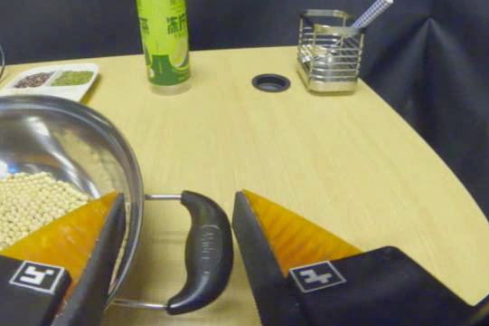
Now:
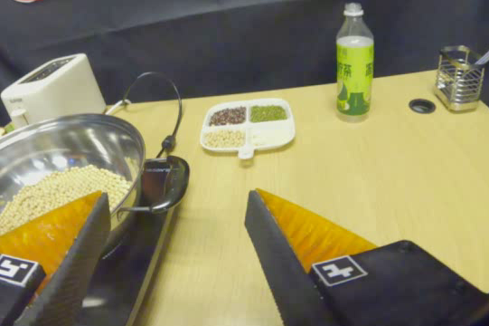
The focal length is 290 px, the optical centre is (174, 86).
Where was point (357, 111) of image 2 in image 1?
[168, 81]
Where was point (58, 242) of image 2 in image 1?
on the gripper
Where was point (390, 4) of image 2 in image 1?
out of view
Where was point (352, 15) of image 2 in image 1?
out of view
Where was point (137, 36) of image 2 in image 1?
out of view
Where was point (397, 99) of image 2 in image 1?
[240, 73]
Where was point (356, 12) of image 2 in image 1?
out of view
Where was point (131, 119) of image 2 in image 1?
out of view
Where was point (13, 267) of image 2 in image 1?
on the gripper
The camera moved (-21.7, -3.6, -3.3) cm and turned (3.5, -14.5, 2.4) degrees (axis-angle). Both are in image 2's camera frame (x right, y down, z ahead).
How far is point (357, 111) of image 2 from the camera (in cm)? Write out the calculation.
Match in image 1: (168, 81)
Lens distortion: too large to triangulate
Depth: about 41.3 cm
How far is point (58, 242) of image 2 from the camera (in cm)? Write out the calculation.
Match in image 1: it moves with the camera, so can't triangulate
Depth: about 9.1 cm
